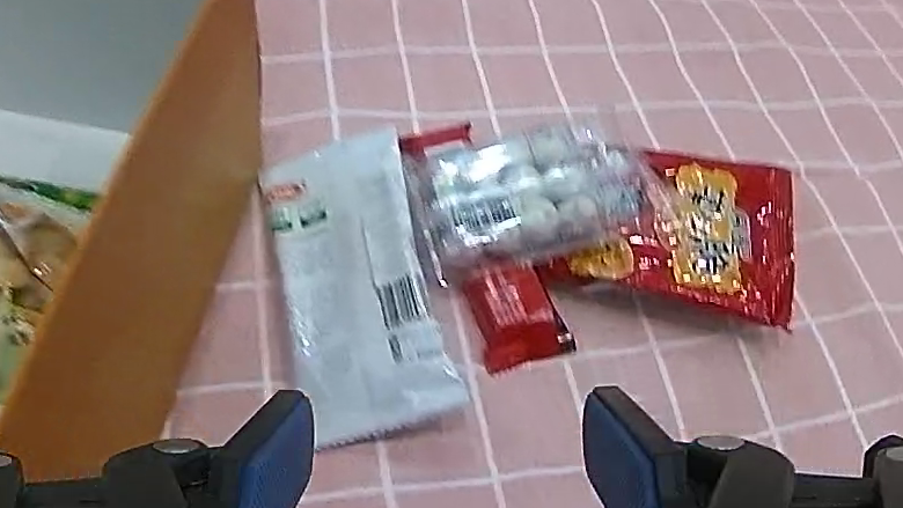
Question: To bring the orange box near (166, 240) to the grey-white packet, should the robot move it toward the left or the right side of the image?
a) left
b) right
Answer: b

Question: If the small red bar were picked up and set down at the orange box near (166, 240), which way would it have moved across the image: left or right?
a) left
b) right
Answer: a

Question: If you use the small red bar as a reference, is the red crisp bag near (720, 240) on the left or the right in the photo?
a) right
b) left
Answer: a

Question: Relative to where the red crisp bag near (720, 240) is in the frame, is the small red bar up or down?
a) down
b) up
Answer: a

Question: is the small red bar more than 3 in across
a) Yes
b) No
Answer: b

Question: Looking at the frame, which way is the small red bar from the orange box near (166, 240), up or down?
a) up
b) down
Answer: b

